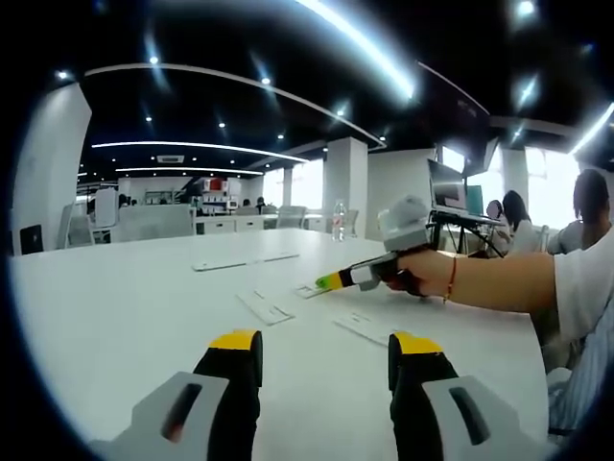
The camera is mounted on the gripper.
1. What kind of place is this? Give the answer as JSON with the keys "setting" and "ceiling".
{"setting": "open-plan office", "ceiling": "dark with bright strip lights"}
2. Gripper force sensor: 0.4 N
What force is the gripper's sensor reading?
The gripper's force sensor reads 0.4 N.
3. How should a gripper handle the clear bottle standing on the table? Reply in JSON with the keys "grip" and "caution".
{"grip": "close gently around the middle of the bottle and keep it upright", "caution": "avoid squeezing hard, as it may crumple or tip over"}
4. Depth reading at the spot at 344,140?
14.1 feet
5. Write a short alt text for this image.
A person's arm reaches over a white table with a hand-held gripper in a busy open-plan office.
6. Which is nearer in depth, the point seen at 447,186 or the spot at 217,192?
the point seen at 447,186
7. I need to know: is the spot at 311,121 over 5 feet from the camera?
yes
